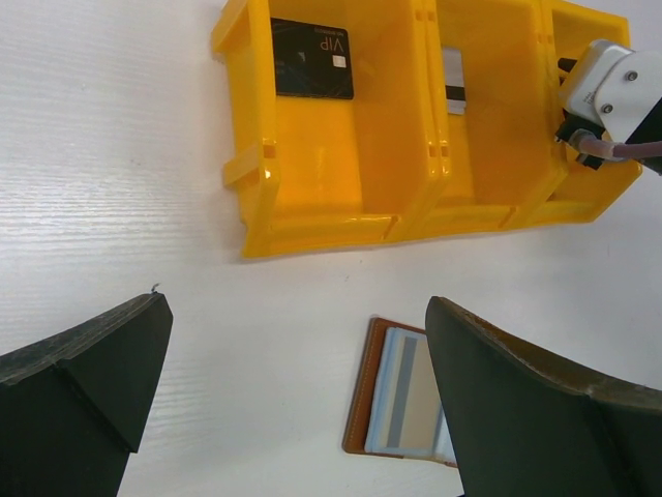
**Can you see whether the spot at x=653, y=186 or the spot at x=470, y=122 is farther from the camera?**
spot at x=653, y=186

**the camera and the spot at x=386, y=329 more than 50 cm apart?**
no

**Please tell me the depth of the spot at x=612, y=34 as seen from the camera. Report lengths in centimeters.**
39.4

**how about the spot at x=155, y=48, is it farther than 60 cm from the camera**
no

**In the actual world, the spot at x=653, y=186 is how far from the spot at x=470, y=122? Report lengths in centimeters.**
33.1

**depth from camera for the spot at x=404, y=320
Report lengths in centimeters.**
37.3

